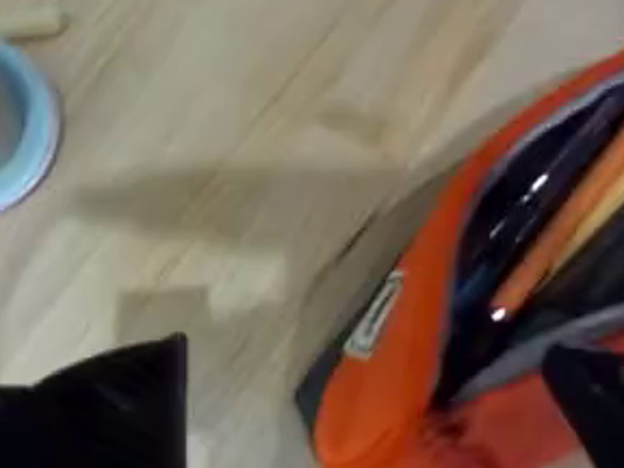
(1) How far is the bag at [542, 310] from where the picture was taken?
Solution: 12.6 inches, roughly.
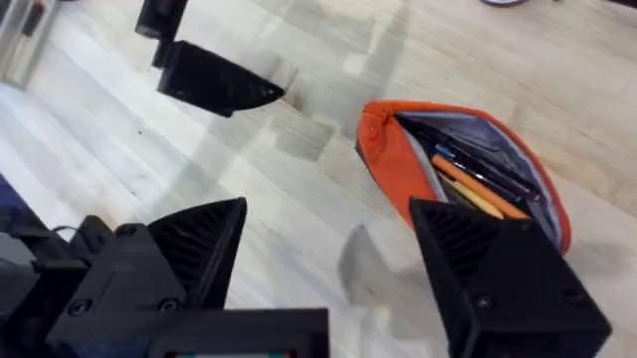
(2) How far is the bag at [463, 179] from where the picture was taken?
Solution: 13.9 inches, roughly.
